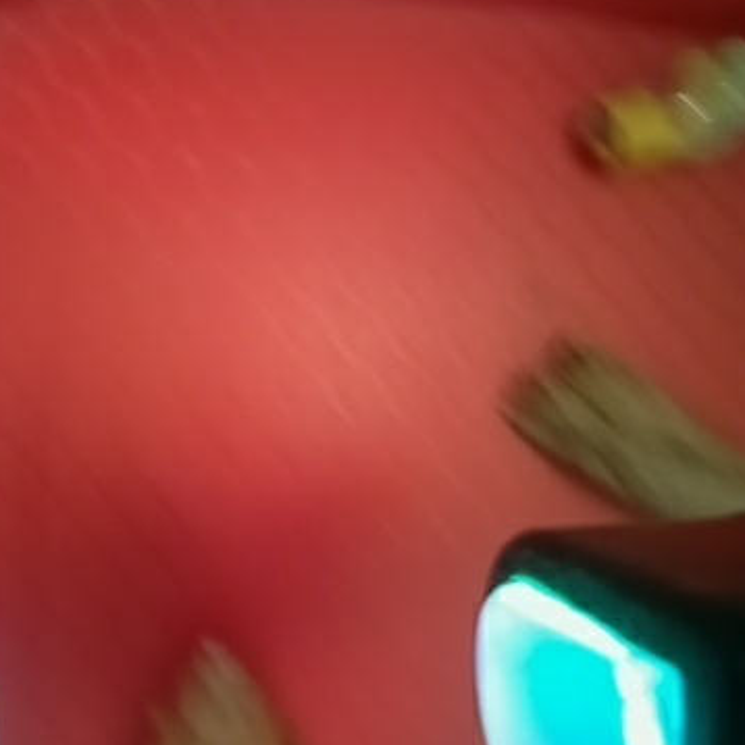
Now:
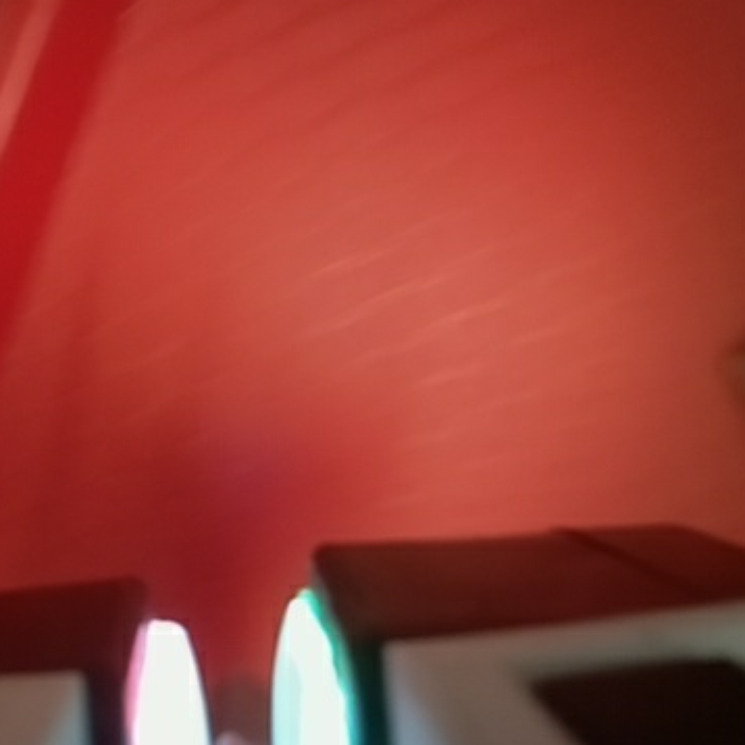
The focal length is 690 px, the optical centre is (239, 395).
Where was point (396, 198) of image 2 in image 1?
[177, 398]
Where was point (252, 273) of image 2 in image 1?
[82, 481]
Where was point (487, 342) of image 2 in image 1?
[279, 488]
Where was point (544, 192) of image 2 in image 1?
[290, 363]
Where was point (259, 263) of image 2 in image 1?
[85, 472]
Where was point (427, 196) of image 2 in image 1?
[200, 390]
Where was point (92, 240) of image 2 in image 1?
out of view
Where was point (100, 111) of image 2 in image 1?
out of view
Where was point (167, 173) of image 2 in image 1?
out of view
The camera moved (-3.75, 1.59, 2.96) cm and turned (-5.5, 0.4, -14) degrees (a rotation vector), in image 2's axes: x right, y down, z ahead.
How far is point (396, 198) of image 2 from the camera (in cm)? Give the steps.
Match in image 1: (177, 398)
Lens distortion: small
Corrected for the turn = (177, 398) rotated by (5.5, -0.4, 14) degrees = (181, 316)
Shift in x = 181 − 396 = -215 px
Pixels from centre = 181 − 239 = -58 px
Depth = (focal length × move right − pixels from centre × move ahead) ÷ shift = (690 × (-3.75) − (-58) × 2.96) ÷ (-215) = (-2587.5 − (-171.68)) ÷ (-215) = -2415.82 ÷ (-215) = 11.2 cm
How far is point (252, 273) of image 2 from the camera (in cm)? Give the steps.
Match in image 1: (82, 481)
Lens distortion: small
Corrected for the turn = (82, 481) rotated by (5.5, -0.4, 14) degrees = (70, 374)
Shift in x = 70 − 252 = -182 px
Pixels from centre = 70 − 239 = -169 px
Depth = (focal length × move right − pixels from centre × move ahead) ÷ shift = (690 × (-3.75) − (-169) × 2.96) ÷ (-182) = (-2587.5 − (-500.24)) ÷ (-182) = -2087.26 ÷ (-182) = 11.5 cm
